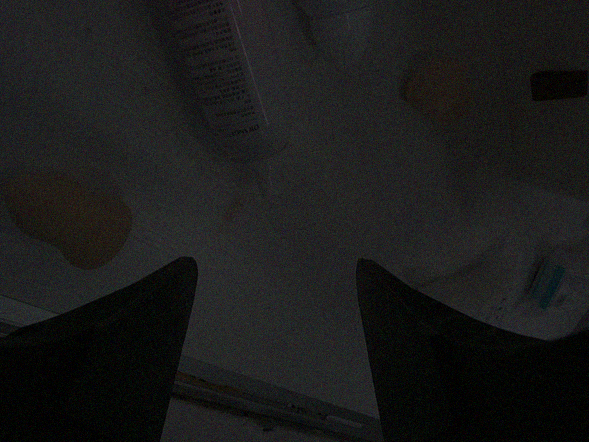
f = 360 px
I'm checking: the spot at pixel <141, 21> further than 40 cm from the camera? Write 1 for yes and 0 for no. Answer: 0
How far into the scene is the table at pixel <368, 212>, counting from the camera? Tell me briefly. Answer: 29.5 cm.
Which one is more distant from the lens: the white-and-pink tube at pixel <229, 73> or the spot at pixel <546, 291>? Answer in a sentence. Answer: That's the spot at pixel <546, 291>.
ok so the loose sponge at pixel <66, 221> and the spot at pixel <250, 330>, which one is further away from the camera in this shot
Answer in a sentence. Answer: The spot at pixel <250, 330> is further away.
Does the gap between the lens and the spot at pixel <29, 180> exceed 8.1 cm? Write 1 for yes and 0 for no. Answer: 1
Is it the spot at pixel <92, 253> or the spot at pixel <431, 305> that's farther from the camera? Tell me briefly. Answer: The spot at pixel <92, 253>.
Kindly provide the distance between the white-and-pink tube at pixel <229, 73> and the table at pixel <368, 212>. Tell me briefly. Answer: 17.0 cm
